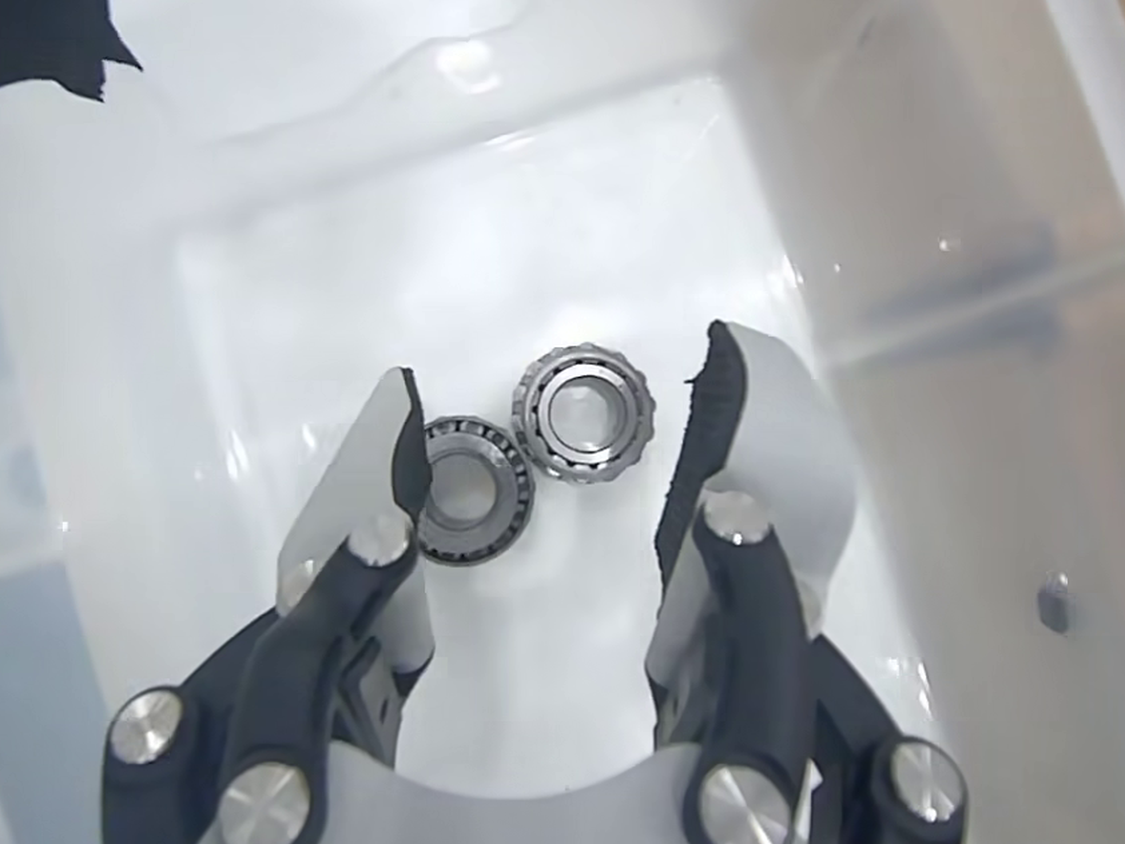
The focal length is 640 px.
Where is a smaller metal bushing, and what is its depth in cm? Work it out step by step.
Pixel: (581, 402)
Edge pixels: (513, 413), (652, 413)
Apparent span = 652 − 513 = 139 px
Real span ≈ 3.6 cm
Distance from the camera = focal length × real span / apparent span = 640 × 3.6 / 139 = 16.6 cm
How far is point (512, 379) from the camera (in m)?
0.179
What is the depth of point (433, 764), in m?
0.172
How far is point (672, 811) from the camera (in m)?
0.057
